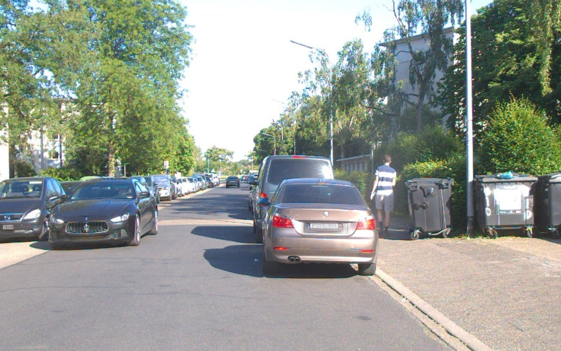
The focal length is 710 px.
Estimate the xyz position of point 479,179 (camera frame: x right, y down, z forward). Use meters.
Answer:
(4.33, 0.09, 15.31)

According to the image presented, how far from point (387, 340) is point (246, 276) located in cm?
452

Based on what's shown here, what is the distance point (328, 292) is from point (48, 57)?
1020 inches

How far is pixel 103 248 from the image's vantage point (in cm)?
1532

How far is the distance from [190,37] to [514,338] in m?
72.2

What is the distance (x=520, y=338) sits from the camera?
665 centimetres

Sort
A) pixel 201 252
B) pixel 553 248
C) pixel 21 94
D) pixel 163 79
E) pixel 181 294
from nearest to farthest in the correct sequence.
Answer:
pixel 181 294 < pixel 553 248 < pixel 201 252 < pixel 21 94 < pixel 163 79

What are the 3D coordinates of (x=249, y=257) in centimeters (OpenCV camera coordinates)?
(-58, 146, 1327)

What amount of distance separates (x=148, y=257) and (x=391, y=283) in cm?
502

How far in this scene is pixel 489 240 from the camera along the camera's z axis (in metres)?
14.9

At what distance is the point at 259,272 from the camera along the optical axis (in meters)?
11.1

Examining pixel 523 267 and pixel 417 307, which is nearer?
pixel 417 307

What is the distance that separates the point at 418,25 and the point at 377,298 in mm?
34990

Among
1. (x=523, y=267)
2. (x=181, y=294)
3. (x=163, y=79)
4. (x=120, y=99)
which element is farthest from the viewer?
(x=120, y=99)

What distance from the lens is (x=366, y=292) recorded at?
938 centimetres

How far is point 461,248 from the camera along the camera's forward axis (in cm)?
1372

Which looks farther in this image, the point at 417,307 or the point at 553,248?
the point at 553,248

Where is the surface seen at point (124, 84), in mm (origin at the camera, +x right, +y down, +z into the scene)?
(-14962, -8267, 67874)

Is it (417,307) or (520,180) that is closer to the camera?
(417,307)

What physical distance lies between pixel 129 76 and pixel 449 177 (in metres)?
58.2

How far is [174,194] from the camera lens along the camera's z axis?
47.4 metres

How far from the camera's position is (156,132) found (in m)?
70.0

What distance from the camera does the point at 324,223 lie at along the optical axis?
10.5m
